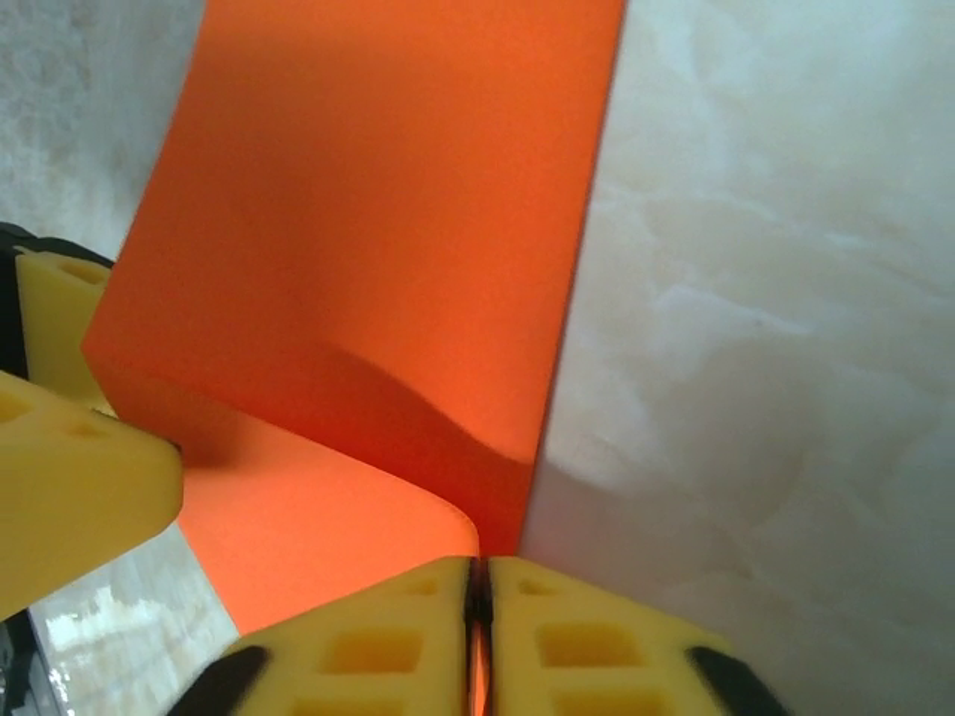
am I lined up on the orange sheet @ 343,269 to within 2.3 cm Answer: No
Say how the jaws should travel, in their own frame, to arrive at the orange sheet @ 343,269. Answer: Left by 2.6 cm, up by 4.0 cm, forward by 3.9 cm
